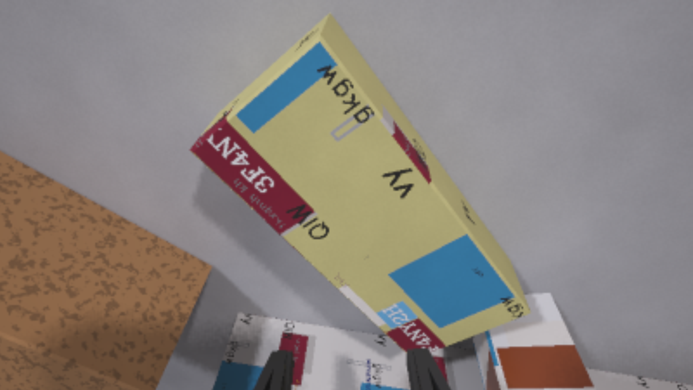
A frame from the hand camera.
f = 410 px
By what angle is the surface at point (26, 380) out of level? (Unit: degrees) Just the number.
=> 0
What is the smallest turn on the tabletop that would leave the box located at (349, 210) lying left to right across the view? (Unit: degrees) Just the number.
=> 52
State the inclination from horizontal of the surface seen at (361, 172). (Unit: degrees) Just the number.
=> 0
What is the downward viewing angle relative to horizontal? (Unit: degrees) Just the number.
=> 58
